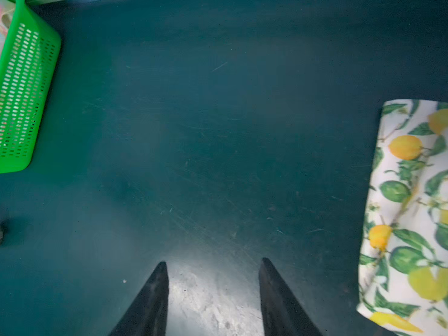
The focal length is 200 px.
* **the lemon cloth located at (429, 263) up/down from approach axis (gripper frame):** 1.8 inches down.
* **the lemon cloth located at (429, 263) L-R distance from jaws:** 6.5 inches to the right.
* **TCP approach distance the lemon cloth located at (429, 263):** 1.5 inches.
